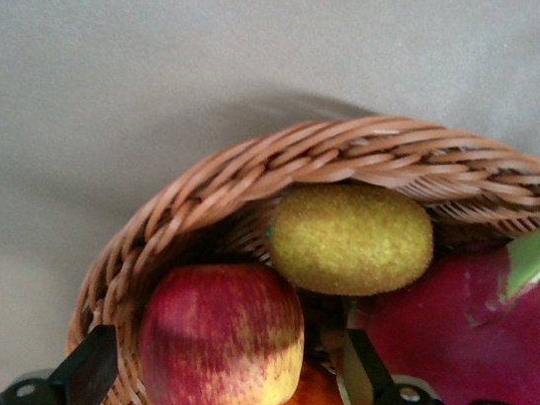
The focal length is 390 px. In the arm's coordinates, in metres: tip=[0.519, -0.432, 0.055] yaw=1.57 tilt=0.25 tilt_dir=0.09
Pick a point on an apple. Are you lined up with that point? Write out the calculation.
Apple: pixel (223, 338)
Where the gripper would land: (231, 350)
Error right in the image ~ -0.001 m
Error up in the image ~ 0.020 m
Image right, in the arm's axes = (cos(yaw), sin(yaw)) = (cos(1.57), sin(1.57)) = (0.001, 1.000)
Image up, in the arm's axes = (-sin(yaw), cos(yaw)) = (-1.000, 0.001)
Move = error right * image right + error up * image up = -0.001 * (0.001, 1.000) + 0.020 * (-1.000, 0.001) = (-0.020, -0.001) m
Target = tip + move = (0.519, -0.432) + (-0.020, -0.001) = (0.499, -0.433) m
Length of the move = sqrt((-0.020)**2 + (-0.001)**2) = 0.02002 m
Lined up (within 0.02 m)? 0.02002 >= 0.02, so no
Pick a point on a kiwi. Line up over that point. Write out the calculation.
Kiwi: pixel (351, 237)
Where the gripper would land: (231, 350)
Error right in the image ~ 0.046 m
Error up in the image ~ 0.054 m
Image right, in the arm's axes = (cos(yaw), sin(yaw)) = (cos(1.57), sin(1.57)) = (0.001, 1.000)
Image up, in the arm's axes = (-sin(yaw), cos(yaw)) = (-1.000, 0.001)
Move = error right * image right + error up * image up = 0.046 * (0.001, 1.000) + 0.054 * (-1.000, 0.001) = (-0.054, 0.046) m
Target = tip + move = (0.519, -0.432) + (-0.054, 0.046) = (0.465, -0.386) m
Length of the move = sqrt((-0.054)**2 + 0.046**2) = 0.071 m
Lined up before moving (within 0.02 m)? 0.071 >= 0.02, so no
